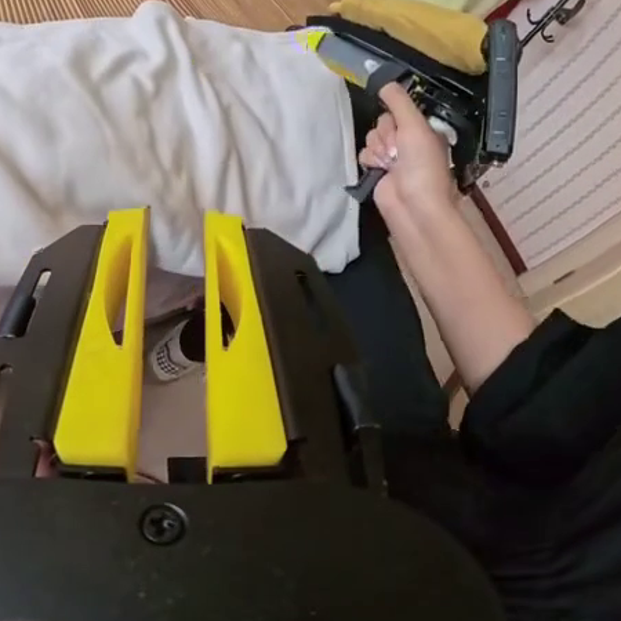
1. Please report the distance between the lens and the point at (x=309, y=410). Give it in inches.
3.1 inches or so.
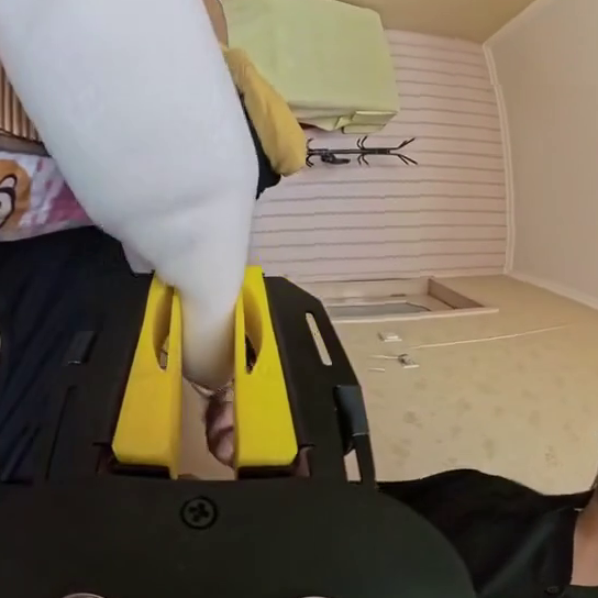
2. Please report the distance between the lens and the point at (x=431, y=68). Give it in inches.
87.1 inches or so.
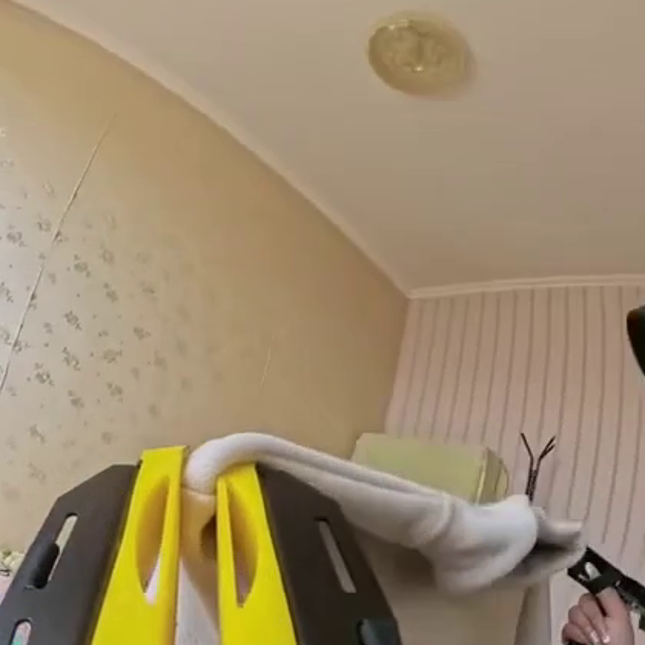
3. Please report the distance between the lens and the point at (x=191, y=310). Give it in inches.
80.5 inches or so.
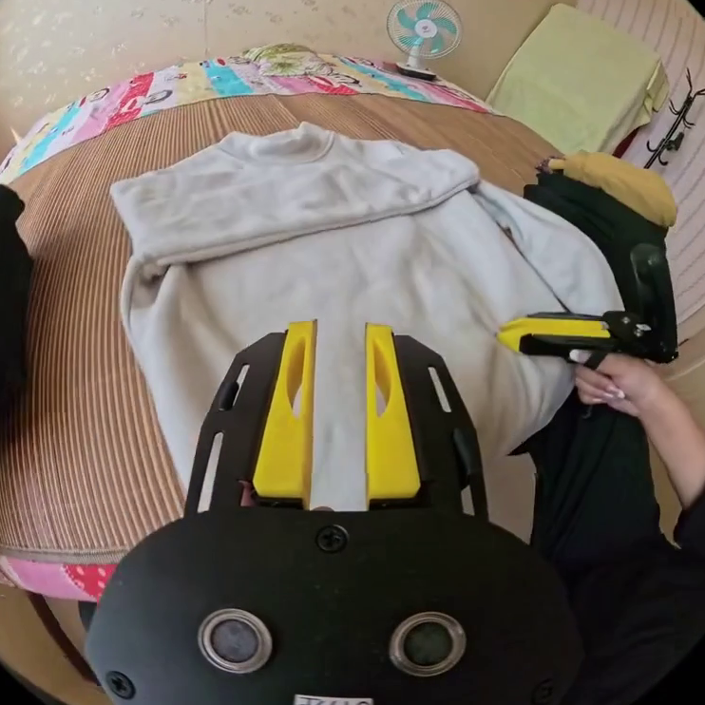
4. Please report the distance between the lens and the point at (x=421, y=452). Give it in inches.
2.9 inches or so.
